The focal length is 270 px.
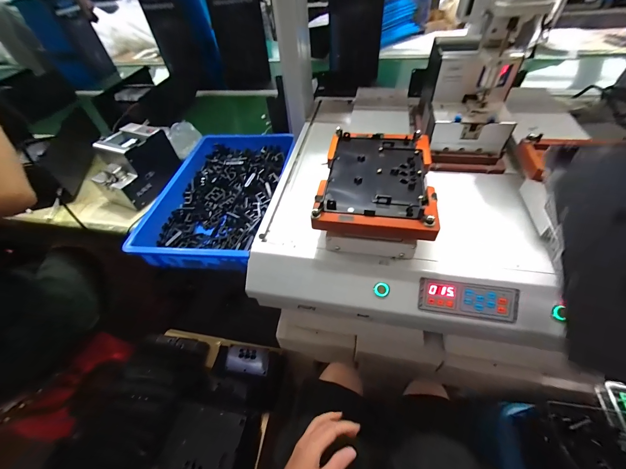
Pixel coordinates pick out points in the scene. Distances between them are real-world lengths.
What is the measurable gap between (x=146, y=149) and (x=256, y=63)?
2.824 ft

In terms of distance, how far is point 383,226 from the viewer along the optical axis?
1.105 ft

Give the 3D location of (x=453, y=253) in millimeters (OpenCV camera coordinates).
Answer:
(195, 27, 370)

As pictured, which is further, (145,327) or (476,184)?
(145,327)

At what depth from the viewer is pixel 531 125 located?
1.674 feet

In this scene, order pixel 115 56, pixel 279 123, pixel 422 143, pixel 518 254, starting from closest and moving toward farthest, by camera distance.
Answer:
pixel 518 254 < pixel 422 143 < pixel 279 123 < pixel 115 56

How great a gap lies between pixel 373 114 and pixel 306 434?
2.005 ft

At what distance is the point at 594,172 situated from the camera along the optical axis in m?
0.224

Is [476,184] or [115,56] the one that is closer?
[476,184]

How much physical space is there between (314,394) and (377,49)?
127.8cm

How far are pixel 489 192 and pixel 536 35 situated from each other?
1.052m

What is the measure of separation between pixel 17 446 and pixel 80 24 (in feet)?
5.803

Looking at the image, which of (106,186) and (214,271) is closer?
(106,186)

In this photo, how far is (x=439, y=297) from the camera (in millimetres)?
347

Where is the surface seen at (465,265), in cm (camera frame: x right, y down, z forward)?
(20.5, 4.1, 35.6)

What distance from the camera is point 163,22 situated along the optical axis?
115.1 centimetres

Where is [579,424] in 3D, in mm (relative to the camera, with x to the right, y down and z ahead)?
(496, 354, 496)

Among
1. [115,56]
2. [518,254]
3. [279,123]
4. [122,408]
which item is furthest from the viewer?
[115,56]

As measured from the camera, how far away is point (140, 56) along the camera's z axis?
1830mm

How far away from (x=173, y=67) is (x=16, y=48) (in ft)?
3.257

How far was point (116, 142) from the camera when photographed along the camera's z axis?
72.2cm

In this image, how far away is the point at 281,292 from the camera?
39.7 centimetres

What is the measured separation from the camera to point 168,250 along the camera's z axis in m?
0.504
